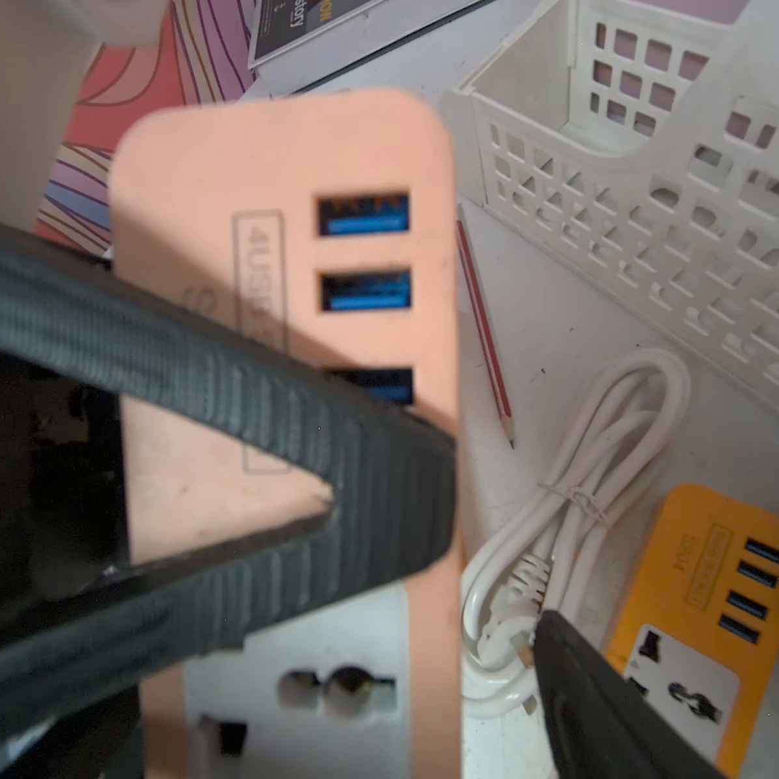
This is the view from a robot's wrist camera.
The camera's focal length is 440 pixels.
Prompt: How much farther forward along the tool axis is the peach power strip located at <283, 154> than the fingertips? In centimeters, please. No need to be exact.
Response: 1 centimeter.

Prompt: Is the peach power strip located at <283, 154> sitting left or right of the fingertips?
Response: Left.

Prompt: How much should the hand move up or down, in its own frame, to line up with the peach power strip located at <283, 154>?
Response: Move the gripper 8.8 cm up.

